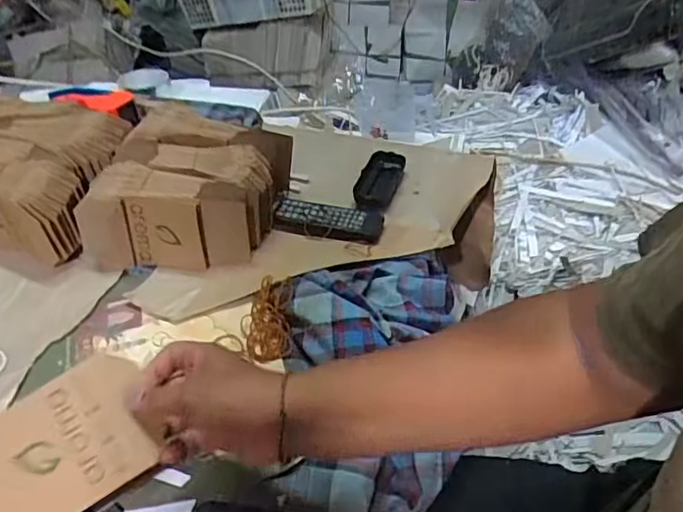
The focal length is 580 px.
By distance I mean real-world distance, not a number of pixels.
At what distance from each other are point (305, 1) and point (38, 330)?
1565 mm

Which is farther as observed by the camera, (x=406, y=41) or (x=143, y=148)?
(x=406, y=41)

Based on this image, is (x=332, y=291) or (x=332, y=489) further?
(x=332, y=291)

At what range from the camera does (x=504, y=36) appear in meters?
2.143

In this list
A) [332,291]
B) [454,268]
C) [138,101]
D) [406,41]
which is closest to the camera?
[332,291]

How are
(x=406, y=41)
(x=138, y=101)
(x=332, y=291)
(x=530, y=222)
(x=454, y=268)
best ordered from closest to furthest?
(x=332, y=291) < (x=138, y=101) < (x=454, y=268) < (x=530, y=222) < (x=406, y=41)

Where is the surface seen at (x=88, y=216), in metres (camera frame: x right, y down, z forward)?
(-0.297, -0.046, 0.694)

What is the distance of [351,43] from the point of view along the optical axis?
85.41 inches

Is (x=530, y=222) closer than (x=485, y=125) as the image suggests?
Yes

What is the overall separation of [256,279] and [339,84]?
164.0cm

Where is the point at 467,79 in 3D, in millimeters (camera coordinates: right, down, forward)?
(467, -653, 2117)

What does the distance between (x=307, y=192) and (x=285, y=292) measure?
9.63 inches

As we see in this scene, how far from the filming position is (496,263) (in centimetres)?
146.9

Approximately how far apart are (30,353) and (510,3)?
2.082 meters

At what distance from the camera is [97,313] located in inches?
26.79

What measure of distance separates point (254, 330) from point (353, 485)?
0.214m

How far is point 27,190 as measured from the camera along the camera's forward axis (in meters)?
0.673

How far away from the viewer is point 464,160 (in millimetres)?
908

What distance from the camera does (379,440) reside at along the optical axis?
41.9 centimetres

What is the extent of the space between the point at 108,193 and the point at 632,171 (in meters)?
1.743

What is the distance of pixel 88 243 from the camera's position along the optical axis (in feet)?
2.342

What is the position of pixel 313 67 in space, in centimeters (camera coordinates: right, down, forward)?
(-10.1, -69.4, 212.9)

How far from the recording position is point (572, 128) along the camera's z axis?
199.5 cm
